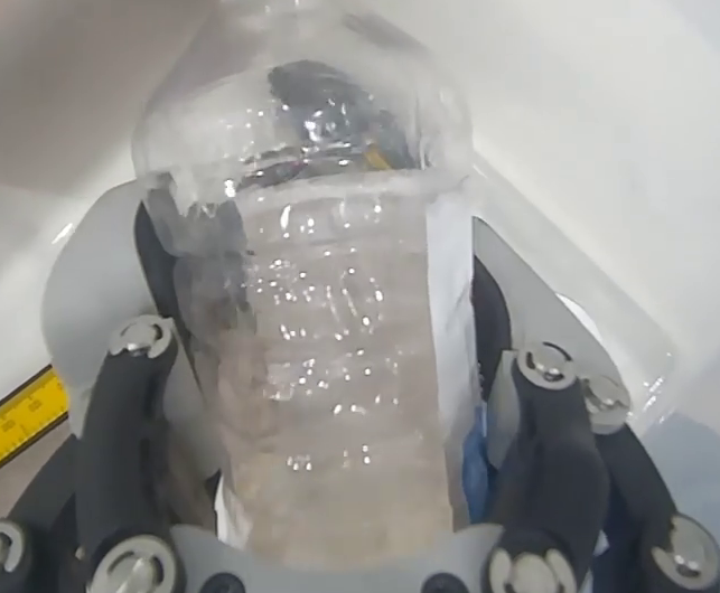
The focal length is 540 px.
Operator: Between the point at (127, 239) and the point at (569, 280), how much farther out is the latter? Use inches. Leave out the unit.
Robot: 2.5
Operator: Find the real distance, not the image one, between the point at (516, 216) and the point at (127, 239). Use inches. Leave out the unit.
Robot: 4.5
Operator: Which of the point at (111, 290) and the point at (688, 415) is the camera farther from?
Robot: point at (688, 415)
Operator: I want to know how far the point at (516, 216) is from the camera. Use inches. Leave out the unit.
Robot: 6.5
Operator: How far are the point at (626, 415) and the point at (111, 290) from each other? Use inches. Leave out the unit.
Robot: 3.7
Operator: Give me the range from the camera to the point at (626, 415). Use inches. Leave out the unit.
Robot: 3.6
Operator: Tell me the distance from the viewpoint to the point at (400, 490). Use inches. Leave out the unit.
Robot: 4.1
